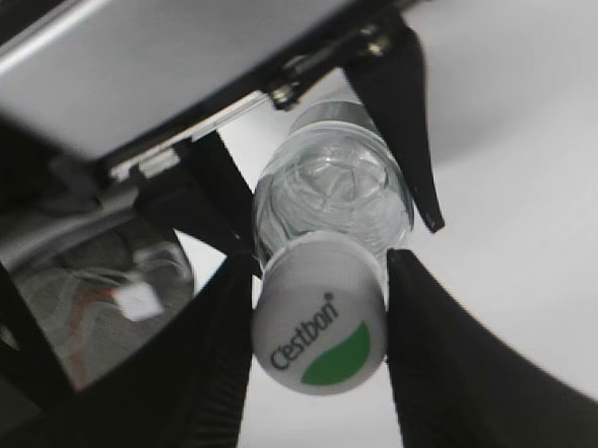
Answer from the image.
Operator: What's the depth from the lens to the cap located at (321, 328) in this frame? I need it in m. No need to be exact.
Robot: Roughly 0.10 m
